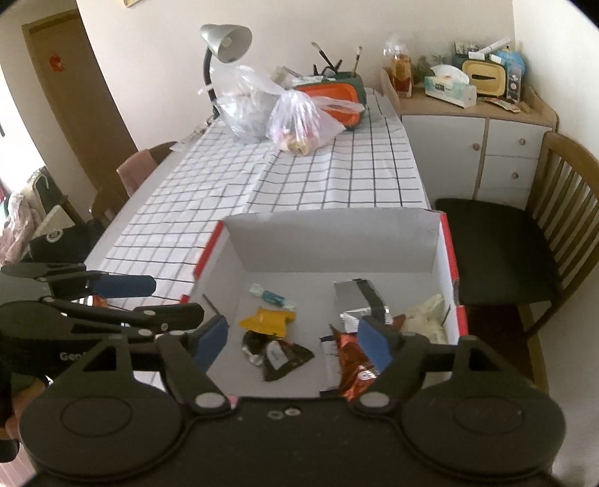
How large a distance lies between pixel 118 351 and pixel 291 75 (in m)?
0.81

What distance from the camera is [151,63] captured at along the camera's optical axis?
0.91 metres

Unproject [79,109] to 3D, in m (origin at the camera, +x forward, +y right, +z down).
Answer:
(1.601, -1.842, -1.240)

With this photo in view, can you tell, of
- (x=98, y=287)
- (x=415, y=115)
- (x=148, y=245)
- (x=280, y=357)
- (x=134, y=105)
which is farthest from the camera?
(x=134, y=105)

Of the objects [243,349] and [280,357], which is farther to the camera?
[243,349]

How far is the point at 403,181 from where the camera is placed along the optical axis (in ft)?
1.62

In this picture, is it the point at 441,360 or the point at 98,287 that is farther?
the point at 98,287

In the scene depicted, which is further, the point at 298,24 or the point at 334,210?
the point at 298,24

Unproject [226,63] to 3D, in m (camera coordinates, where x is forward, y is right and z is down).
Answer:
(0.700, -0.212, -0.596)

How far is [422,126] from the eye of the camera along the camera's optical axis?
2.282 ft

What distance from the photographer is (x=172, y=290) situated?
17.06 inches

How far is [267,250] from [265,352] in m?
0.14

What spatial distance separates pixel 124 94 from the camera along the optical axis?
40.26 inches

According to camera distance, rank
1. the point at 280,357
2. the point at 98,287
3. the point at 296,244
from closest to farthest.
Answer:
the point at 98,287 → the point at 280,357 → the point at 296,244

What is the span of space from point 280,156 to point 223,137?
1.060ft

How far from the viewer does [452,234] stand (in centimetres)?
76.2

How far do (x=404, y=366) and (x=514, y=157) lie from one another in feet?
3.22

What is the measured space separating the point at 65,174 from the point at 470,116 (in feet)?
8.33

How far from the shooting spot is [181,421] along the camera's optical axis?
4.6 centimetres

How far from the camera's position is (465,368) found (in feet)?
0.21

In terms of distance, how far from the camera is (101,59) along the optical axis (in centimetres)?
85.4

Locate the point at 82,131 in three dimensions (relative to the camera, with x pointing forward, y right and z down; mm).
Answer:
(1689, -1807, -1050)

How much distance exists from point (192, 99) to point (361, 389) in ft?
4.13
